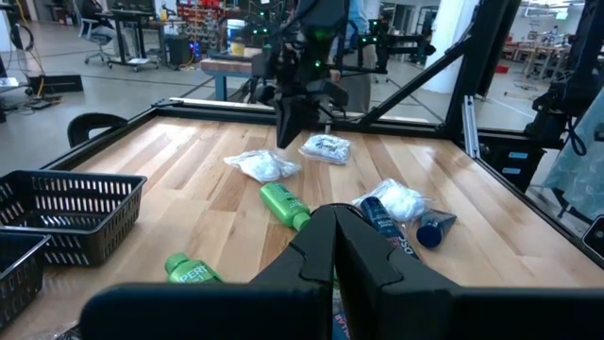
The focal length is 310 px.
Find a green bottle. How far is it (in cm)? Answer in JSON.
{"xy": [293, 212], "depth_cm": 37.8}
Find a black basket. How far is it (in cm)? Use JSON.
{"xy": [76, 207], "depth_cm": 37.1}
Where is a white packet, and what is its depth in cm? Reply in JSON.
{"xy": [259, 163], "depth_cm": 50.0}
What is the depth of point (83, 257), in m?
0.289
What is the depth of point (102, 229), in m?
0.285
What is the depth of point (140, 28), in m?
4.108
